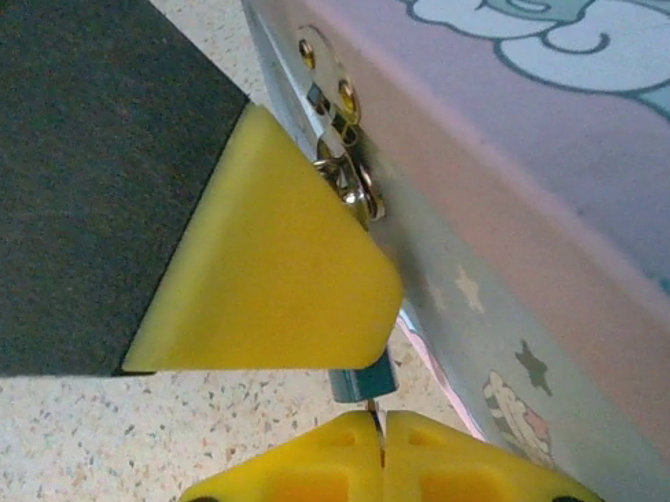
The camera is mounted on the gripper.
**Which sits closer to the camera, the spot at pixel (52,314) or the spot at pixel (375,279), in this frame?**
The spot at pixel (52,314)

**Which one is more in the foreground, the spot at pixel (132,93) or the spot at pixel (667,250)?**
The spot at pixel (667,250)

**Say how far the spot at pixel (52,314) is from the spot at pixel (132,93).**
2.5 centimeters

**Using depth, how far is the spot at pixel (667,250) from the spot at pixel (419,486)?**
4.5 centimeters

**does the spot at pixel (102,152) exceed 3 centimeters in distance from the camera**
Yes

